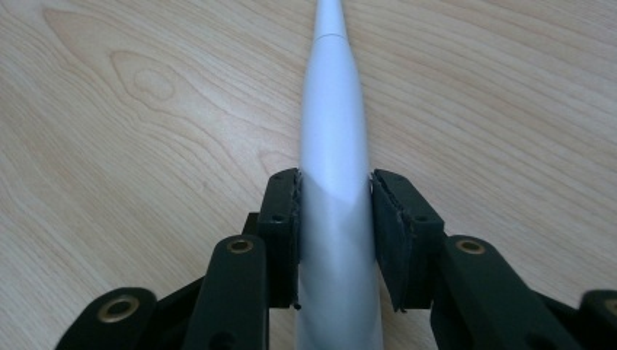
What depth would a depth sensor at the camera report for the electric toothbrush at column 333, row 146?
A. 3.9 inches
B. 2.2 inches
Answer: A. 3.9 inches
For this photo, is the spot at pixel column 508, row 194 or the spot at pixel column 411, row 50 closer to the camera?
A. the spot at pixel column 411, row 50
B. the spot at pixel column 508, row 194
Answer: B. the spot at pixel column 508, row 194
distance from camera to the spot at pixel column 345, row 99?
A. 8.8 inches
B. 4.2 inches
C. 2.9 inches
D. 6.1 inches
Answer: B. 4.2 inches
I want the one farther from the camera, the spot at pixel column 106, row 63 or the spot at pixel column 45, row 257.
A. the spot at pixel column 45, row 257
B. the spot at pixel column 106, row 63
Answer: B. the spot at pixel column 106, row 63
Is the spot at pixel column 34, row 140 out past 13 inches from the camera?
A. No
B. Yes
Answer: A. No
How far away from the viewer does the spot at pixel column 293, row 78 sit?
A. 3.2 inches
B. 5.6 inches
Answer: B. 5.6 inches
